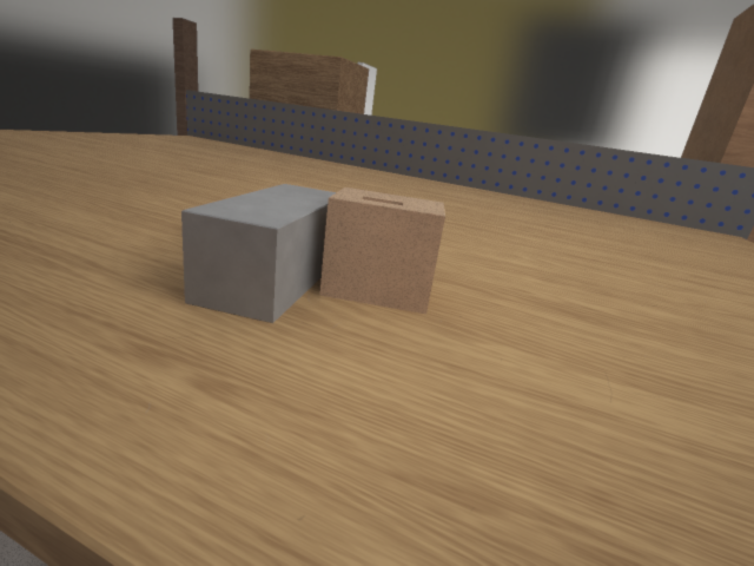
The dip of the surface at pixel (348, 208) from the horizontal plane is 89 deg.
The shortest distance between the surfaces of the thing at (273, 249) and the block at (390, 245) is 7 mm.
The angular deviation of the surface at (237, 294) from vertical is 0 deg.
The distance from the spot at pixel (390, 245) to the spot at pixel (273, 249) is 90 mm.
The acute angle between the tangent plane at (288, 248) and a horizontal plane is 90 deg.
